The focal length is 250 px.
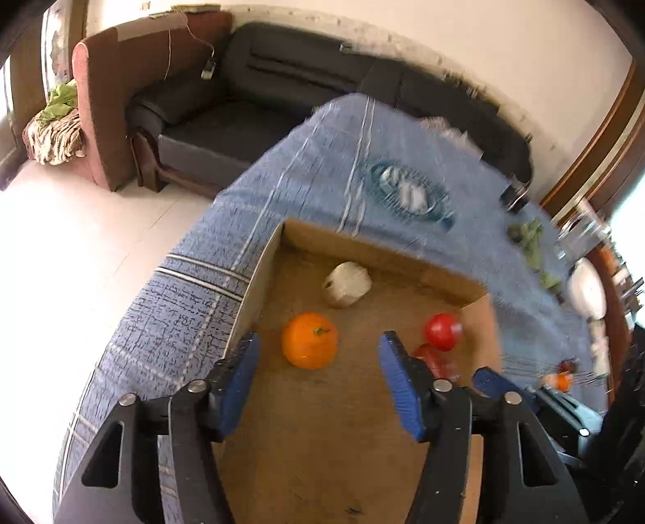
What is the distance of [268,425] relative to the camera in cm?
13.0

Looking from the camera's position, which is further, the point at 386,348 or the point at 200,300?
the point at 200,300

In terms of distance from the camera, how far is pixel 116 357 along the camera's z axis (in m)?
0.119

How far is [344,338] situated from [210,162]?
0.946 meters

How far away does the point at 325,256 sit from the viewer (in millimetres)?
202

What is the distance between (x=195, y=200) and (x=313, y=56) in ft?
3.141

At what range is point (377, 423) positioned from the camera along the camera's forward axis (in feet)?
0.480

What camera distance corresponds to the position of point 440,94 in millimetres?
939

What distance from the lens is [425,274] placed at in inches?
8.21

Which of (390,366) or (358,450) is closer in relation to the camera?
(390,366)

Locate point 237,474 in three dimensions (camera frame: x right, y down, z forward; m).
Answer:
(-0.051, 0.127, 0.105)

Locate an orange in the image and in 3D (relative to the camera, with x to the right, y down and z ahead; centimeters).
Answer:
(309,341), at (-0.7, 4.6, 14.4)

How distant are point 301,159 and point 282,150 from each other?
3.0 centimetres

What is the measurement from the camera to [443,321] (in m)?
0.185

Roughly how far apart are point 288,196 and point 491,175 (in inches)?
21.92

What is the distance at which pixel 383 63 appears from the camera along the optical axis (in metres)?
0.916

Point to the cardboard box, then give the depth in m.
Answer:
(256, 289), 0.154 m

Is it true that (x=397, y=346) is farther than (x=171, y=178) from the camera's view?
No

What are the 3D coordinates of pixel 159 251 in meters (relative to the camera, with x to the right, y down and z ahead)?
(-0.717, -0.051, 0.951)
